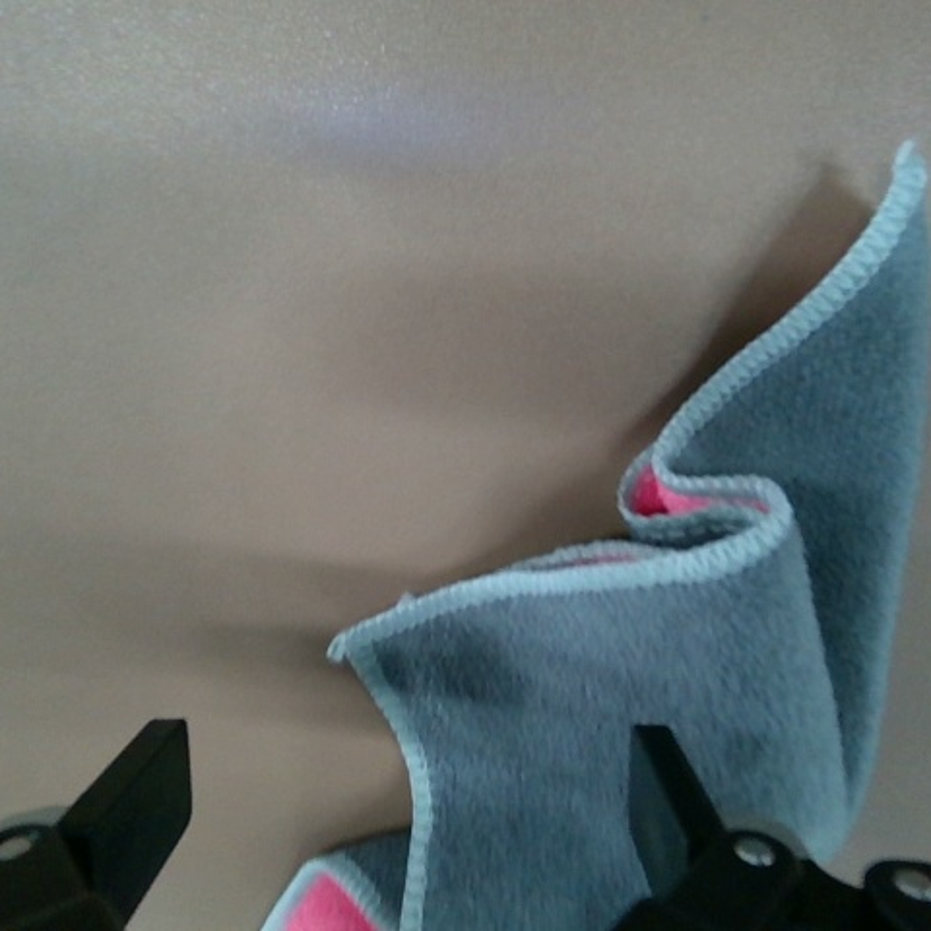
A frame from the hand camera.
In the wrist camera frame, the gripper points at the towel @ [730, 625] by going up.
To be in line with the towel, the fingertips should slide 6.3 cm to the right.
